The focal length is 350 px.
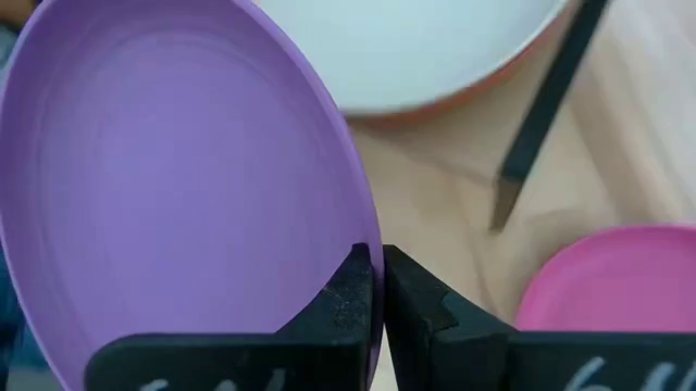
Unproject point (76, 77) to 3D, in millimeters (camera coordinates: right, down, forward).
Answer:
(-117, -52, 151)

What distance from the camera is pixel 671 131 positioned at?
28.0cm

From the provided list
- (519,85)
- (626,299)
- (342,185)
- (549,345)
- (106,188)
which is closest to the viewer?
(549,345)

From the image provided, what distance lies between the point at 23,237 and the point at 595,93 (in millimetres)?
409

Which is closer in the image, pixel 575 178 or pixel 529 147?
pixel 529 147

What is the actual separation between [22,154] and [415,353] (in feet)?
0.63

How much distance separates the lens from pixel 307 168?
0.12 m

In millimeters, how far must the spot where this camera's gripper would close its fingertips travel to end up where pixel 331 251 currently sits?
20

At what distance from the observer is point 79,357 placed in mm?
162

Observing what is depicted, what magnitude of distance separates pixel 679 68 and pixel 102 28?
401mm

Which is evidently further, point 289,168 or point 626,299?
point 626,299

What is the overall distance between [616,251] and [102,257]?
13.57 inches

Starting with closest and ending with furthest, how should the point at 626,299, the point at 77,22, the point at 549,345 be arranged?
1. the point at 549,345
2. the point at 77,22
3. the point at 626,299

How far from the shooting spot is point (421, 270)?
86 millimetres

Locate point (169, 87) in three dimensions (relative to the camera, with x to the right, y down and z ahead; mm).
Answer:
(-72, -45, 143)

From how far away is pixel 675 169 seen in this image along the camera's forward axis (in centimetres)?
27.4

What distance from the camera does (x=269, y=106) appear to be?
12.8 centimetres

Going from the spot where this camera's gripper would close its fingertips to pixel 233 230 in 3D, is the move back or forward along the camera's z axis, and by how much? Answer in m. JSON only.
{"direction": "forward", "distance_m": 0.035}

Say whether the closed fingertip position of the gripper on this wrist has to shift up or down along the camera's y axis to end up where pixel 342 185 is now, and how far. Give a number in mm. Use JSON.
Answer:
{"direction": "up", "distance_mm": 22}

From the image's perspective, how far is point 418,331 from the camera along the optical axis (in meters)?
0.07

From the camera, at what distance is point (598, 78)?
0.31m

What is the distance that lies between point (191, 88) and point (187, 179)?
0.04 m

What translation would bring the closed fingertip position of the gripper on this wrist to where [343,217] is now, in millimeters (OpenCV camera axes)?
(-12, -12, 7)

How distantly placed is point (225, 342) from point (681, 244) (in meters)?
0.35

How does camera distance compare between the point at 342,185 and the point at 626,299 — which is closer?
the point at 342,185

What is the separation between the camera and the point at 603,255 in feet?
0.91

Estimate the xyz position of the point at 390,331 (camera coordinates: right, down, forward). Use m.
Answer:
(0.012, 0.035, 0.091)
